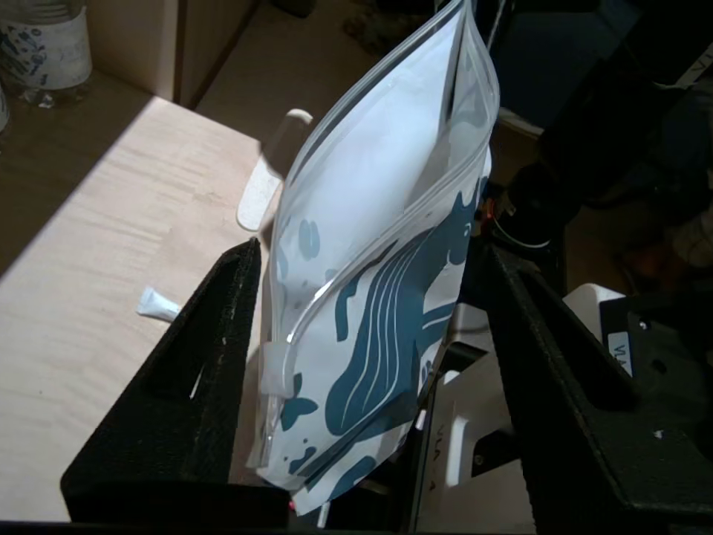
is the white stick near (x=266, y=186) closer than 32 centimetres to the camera No
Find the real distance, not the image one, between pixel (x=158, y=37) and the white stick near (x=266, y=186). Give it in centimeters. 14.8 centimetres
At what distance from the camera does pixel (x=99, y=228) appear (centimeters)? 35.2 centimetres
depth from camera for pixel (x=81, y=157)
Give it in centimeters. 37.8 centimetres
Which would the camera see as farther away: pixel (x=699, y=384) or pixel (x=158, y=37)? Pixel (x=158, y=37)
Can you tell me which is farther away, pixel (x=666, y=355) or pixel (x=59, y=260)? Pixel (x=59, y=260)
